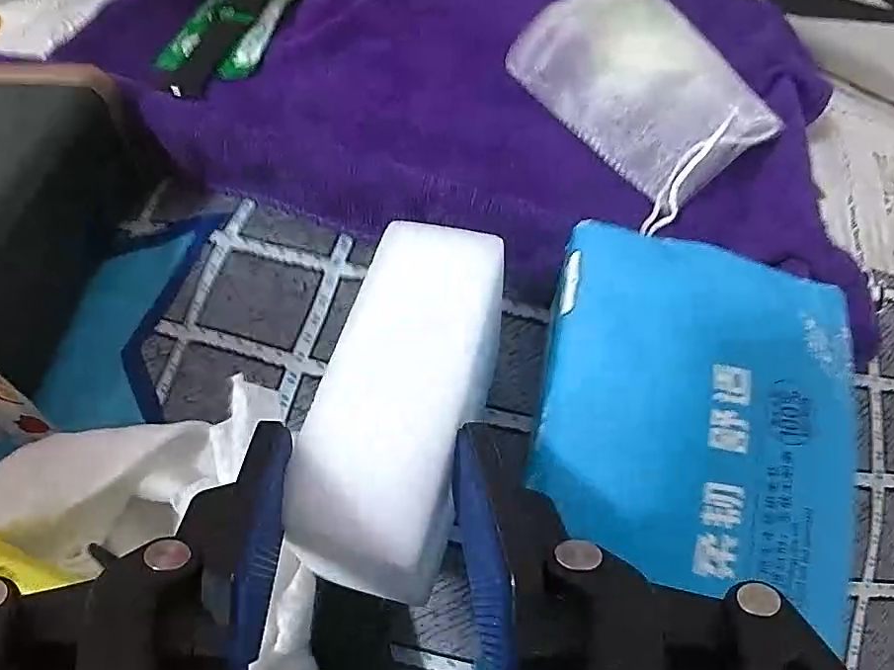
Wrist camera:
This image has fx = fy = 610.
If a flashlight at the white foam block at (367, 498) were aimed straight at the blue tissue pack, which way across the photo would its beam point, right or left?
Right
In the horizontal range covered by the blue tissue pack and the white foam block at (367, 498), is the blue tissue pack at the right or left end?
Right
